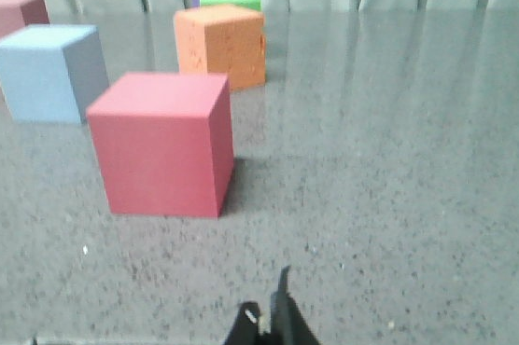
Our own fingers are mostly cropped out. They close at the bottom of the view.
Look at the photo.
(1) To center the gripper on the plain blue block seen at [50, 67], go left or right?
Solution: Left
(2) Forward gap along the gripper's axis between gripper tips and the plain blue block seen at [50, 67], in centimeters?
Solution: 26.5 cm
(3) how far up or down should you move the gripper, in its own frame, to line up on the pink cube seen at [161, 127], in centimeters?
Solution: 2.9 cm up
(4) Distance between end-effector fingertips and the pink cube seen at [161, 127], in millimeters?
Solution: 144 mm
